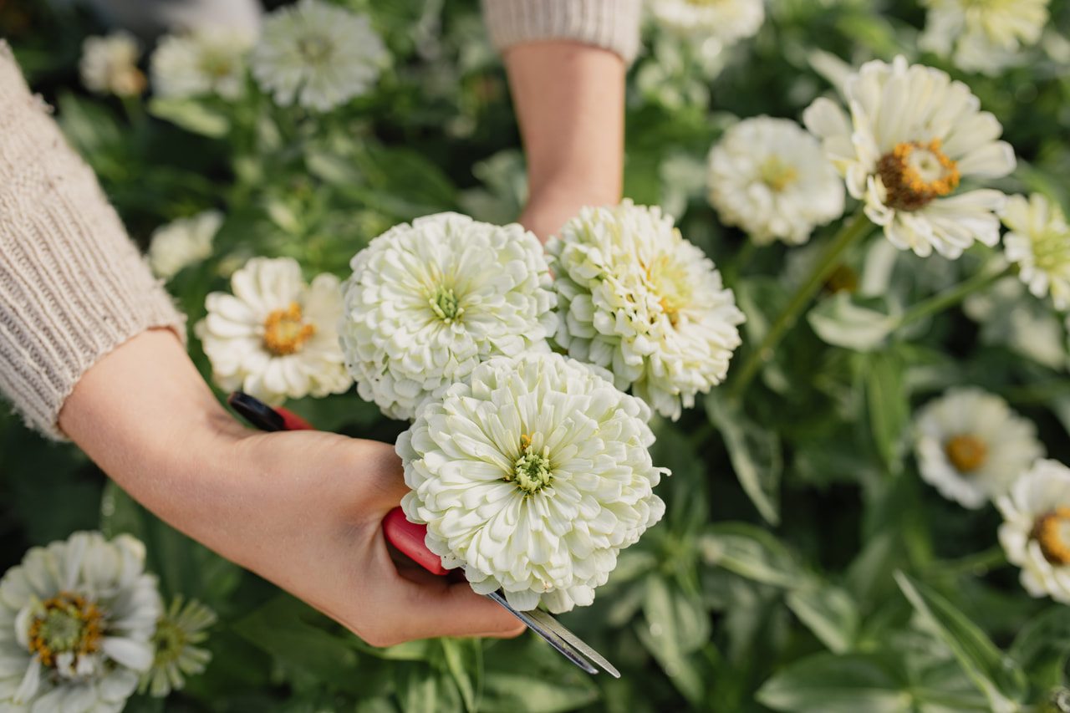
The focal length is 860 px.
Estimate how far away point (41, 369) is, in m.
0.311
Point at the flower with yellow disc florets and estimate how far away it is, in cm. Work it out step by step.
Position in the image: (916, 155)
Endpoints: (848, 78), (996, 243)
Apparent span = √((996 − 848)² + (243 − 78)²) = 222 px
Actual span ≈ 8.7 cm
Distance from the camera = focal length × actual span ÷ apparent span = 860 × 8.7 ÷ 222 = 33.7 cm
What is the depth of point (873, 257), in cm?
52.0
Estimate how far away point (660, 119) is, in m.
0.541
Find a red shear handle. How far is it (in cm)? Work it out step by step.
Position in the image: (393, 518)
Endpoints: (279, 407), (442, 574)
Apparent span = √((442 − 279)² + (574 − 407)²) = 233 px
Actual span ≈ 7.8 cm
Distance from the camera = focal length × actual span ÷ apparent span = 860 × 7.8 ÷ 233 = 28.8 cm
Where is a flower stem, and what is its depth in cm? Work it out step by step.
Position in the image: (799, 298)
Endpoints: (729, 397), (863, 213)
Apparent span = √((863 − 729)² + (397 − 213)²) = 228 px
Actual span ≈ 10.7 cm
Distance from the camera = focal length × actual span ÷ apparent span = 860 × 10.7 ÷ 228 = 40.4 cm
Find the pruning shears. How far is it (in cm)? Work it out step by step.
Position in the image: (420, 548)
Endpoints: (230, 394), (619, 677)
Apparent span = √((619 − 230)² + (677 − 394)²) = 481 px
Actual span ≈ 16.0 cm
Distance from the camera = focal length × actual span ÷ apparent span = 860 × 16.0 ÷ 481 = 28.6 cm
